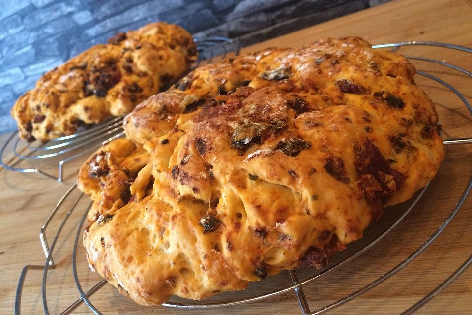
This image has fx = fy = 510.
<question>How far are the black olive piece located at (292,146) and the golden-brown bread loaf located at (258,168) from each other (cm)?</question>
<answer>2.4 cm</answer>
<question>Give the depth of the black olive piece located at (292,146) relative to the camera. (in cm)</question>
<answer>29.8 cm</answer>
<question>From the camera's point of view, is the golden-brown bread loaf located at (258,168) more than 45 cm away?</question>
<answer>No</answer>
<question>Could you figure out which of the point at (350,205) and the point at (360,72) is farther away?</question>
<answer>The point at (360,72)</answer>
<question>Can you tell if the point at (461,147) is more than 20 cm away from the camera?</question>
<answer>Yes</answer>
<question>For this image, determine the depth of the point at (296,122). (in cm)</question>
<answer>31.8 cm</answer>
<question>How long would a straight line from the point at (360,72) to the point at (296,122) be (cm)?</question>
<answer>6.2 cm</answer>
